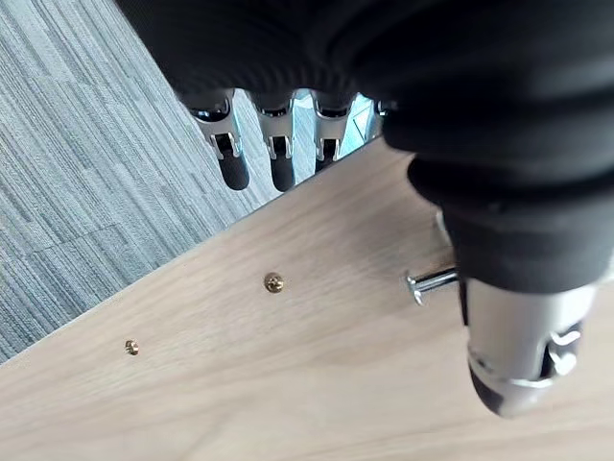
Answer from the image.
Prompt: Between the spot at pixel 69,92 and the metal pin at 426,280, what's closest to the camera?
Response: The metal pin at 426,280

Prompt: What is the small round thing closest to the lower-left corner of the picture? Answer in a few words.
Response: A brass-colored screw head

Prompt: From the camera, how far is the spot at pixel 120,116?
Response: Approximately 108.8 centimeters

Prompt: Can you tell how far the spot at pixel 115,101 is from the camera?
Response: Approximately 110.3 centimeters

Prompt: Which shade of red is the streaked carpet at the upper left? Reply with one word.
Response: Gray

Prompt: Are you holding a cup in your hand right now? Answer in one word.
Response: No

